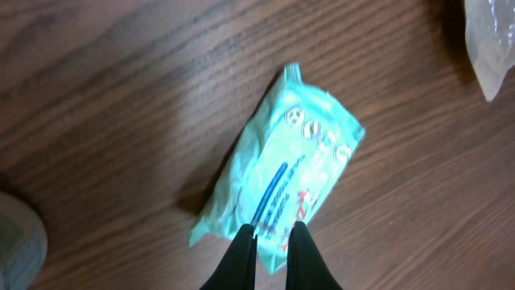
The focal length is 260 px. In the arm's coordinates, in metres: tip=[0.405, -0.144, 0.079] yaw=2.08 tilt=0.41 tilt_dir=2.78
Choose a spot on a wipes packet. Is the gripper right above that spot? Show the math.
Wipes packet: at (302, 134)
Spot straight below the gripper: (220, 179)
Error right in the image ≈ 0.051 m
Error up in the image ≈ 0.028 m
Image right, in the arm's axes = (cos(yaw), sin(yaw)) = (cos(2.08), sin(2.08)) = (-0.487, 0.873)
Image up, in the arm's axes = (-sin(yaw), cos(yaw)) = (-0.873, -0.487)
Move = error right × image right + error up × image up = 0.051 × (-0.487, 0.873) + 0.028 × (-0.873, -0.487) = (-0.049, 0.031) m
New position = tip + move = (0.405, -0.144) + (-0.049, 0.031) = (0.356, -0.113) m
Length of the move = √((-0.049)² + 0.031²) = 0.058 m
Lined up (within 0.02 m)? 0.058 ≥ 0.02, so no
